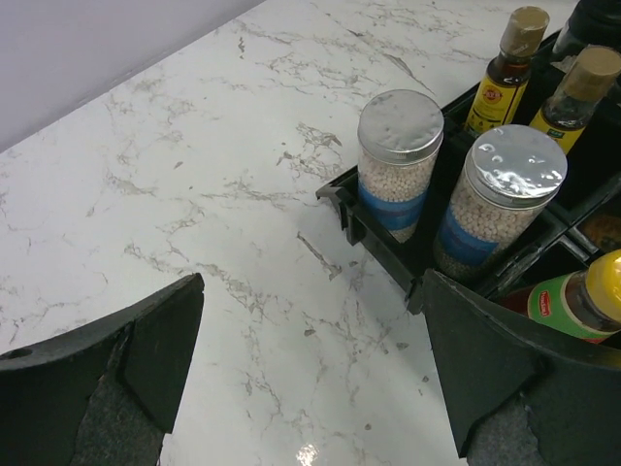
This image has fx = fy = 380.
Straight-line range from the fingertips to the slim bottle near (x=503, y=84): 11.1 inches.
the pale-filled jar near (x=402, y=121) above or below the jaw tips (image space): Above.
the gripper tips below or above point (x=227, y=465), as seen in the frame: Above.
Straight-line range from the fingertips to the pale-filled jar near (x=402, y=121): 6.1 inches.
